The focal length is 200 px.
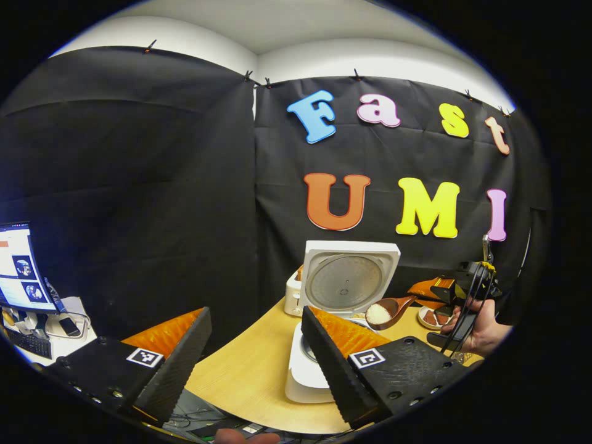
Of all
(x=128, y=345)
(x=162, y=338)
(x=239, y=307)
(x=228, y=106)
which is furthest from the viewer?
(x=239, y=307)

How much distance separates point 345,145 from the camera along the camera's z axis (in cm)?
88.1

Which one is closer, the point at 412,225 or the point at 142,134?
the point at 142,134

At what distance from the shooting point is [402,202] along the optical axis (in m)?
0.813

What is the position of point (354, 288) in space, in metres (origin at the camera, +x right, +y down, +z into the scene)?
(0.152, 0.187, 0.457)

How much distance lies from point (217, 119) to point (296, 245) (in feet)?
2.606

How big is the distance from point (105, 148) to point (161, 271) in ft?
1.824

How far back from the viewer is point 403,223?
0.811 m

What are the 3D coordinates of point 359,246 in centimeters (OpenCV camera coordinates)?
(14.2, 6.0, 41.7)

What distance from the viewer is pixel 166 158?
1.888 ft

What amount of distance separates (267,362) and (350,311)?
28.0 centimetres

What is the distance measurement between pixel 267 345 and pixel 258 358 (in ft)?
0.223

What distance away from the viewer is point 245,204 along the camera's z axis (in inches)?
36.75

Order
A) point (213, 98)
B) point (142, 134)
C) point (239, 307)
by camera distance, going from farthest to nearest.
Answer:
point (239, 307)
point (213, 98)
point (142, 134)

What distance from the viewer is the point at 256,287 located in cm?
104.1

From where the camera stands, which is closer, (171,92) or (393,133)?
(171,92)

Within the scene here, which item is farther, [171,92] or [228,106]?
[228,106]

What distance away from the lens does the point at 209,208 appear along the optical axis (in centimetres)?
76.8

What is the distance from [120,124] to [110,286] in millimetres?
648

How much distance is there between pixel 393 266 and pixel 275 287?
761mm

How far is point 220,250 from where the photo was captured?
2.719 ft

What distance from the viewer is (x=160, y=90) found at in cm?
46.1

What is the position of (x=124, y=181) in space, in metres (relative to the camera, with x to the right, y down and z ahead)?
(-0.556, -0.158, 0.451)
